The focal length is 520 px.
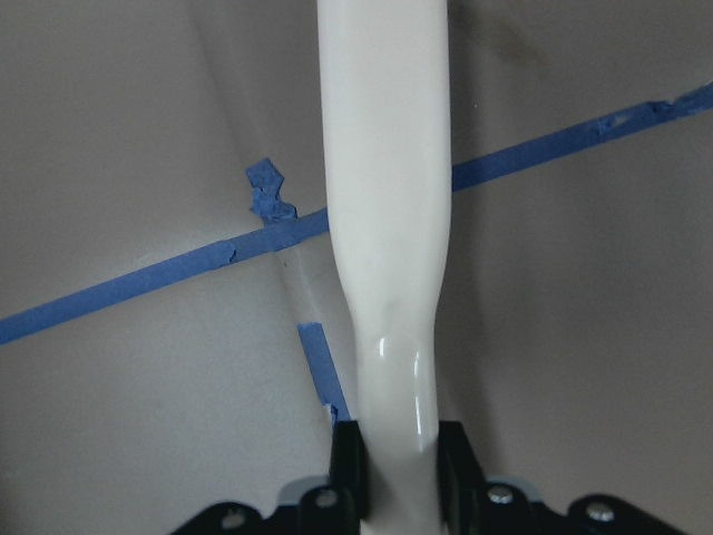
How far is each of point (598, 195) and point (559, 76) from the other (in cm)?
4.9

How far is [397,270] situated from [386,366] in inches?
1.10

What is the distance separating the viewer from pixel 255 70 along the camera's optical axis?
209mm

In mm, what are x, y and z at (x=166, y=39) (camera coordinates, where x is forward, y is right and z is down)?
(210, -78, -93)

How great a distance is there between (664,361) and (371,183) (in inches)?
5.64

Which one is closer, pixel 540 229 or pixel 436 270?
pixel 436 270

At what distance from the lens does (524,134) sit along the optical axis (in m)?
0.205

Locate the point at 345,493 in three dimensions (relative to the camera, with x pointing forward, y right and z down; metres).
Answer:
(0.117, -0.003, 0.051)

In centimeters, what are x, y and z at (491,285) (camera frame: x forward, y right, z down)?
(20.7, 5.3, 0.7)

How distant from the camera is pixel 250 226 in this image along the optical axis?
0.691 feet

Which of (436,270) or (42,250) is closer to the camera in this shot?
(436,270)

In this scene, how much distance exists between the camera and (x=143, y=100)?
0.211 meters

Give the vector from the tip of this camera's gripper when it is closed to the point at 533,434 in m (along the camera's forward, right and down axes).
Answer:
(0.048, 0.058, 0.009)

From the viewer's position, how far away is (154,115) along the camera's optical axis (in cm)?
21.1

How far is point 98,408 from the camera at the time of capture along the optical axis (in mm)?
216

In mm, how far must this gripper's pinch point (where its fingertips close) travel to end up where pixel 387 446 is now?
15

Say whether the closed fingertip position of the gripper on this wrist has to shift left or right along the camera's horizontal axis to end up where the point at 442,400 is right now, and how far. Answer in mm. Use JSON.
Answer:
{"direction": "right", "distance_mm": 22}

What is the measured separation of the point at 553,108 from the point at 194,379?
0.181m

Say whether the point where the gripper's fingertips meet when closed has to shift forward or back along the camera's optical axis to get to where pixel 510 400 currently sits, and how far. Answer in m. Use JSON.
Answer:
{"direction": "forward", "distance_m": 0.048}

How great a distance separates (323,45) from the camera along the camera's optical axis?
0.502ft

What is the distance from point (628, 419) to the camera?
20.6cm

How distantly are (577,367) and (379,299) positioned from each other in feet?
0.337

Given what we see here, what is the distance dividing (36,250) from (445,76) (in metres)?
0.178

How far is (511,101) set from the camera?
205 mm
